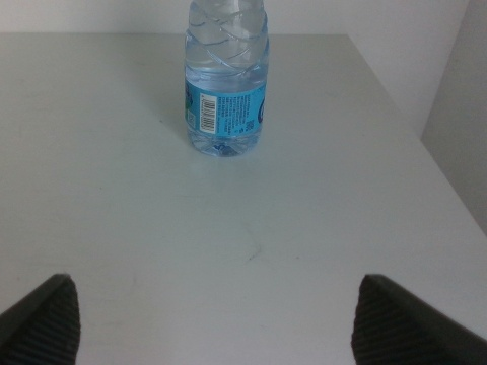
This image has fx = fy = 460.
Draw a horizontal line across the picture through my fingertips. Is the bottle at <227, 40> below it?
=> no
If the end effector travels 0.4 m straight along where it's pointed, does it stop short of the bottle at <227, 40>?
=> no
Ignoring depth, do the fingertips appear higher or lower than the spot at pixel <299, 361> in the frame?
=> higher
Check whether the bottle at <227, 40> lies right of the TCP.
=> yes
